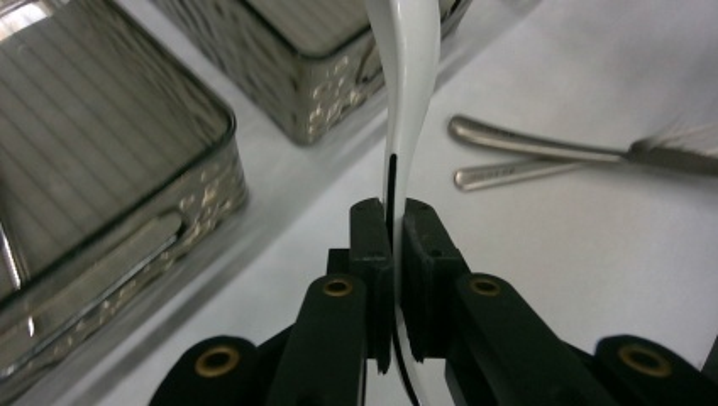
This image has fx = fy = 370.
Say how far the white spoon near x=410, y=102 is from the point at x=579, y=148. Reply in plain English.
Looks like 7.5 inches.
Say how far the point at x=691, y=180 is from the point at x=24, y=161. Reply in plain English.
Looks like 15.7 inches.
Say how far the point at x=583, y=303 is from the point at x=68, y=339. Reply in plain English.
Looks like 9.9 inches.
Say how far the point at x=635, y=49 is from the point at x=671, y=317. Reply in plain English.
Looks like 7.9 inches.
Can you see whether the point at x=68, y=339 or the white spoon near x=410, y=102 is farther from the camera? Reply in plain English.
The point at x=68, y=339 is more distant.
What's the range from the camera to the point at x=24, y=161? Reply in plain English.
It's 7.0 inches away.
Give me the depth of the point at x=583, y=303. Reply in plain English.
The camera is 8.2 inches from the point at x=583, y=303.
